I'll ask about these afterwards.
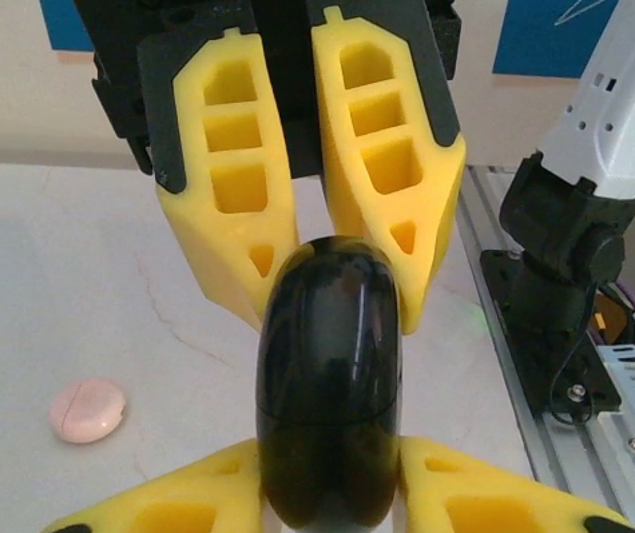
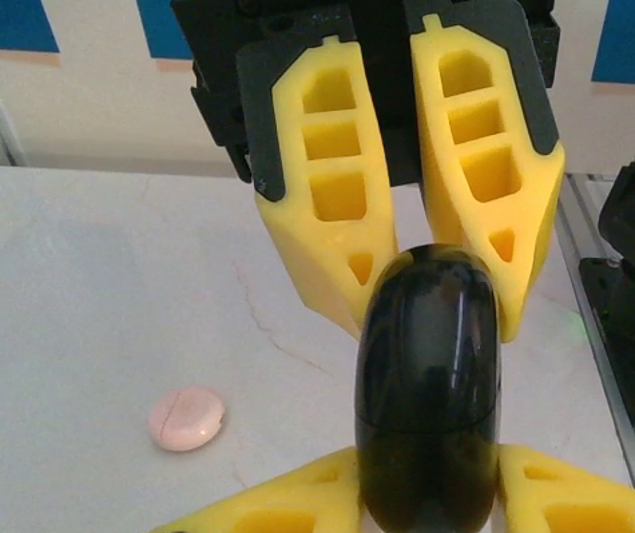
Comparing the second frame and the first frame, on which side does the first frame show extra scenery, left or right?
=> right
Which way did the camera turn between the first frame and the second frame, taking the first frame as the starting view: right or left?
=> left
